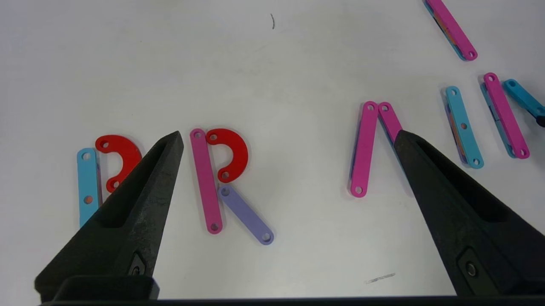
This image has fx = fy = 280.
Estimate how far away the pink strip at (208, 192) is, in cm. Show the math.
True span: about 13.0 cm
Endpoints: (197, 129), (216, 233)
Span in pixels = sqrt((216 - 197)^2 + (233 - 129)^2) = 106 px
Depth = focal length * true span / span in pixels = 280 * 13.0 / 106 = 34.3 cm
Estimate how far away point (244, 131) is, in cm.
35.8
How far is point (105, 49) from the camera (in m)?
0.38
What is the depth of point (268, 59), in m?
0.39
